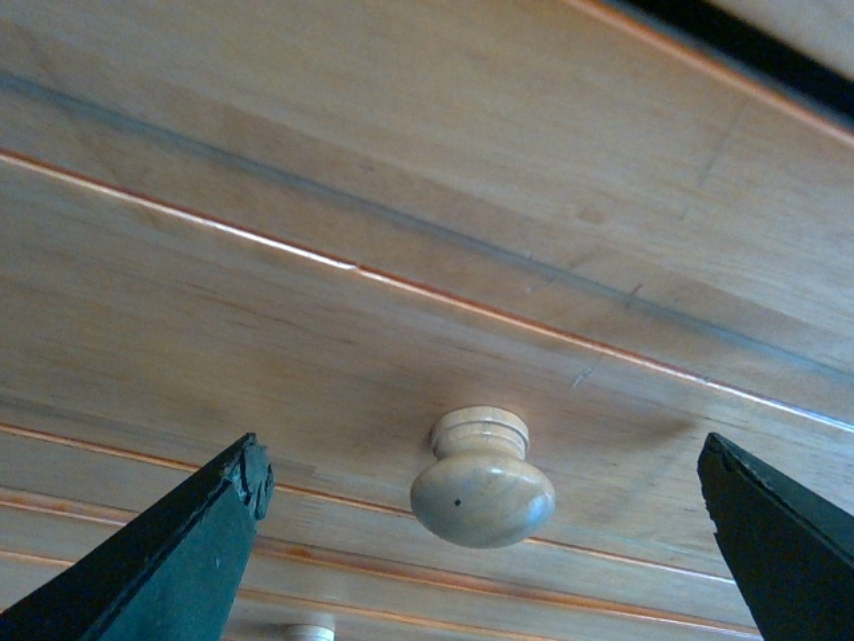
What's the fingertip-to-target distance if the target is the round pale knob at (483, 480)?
Distance is 14 mm.

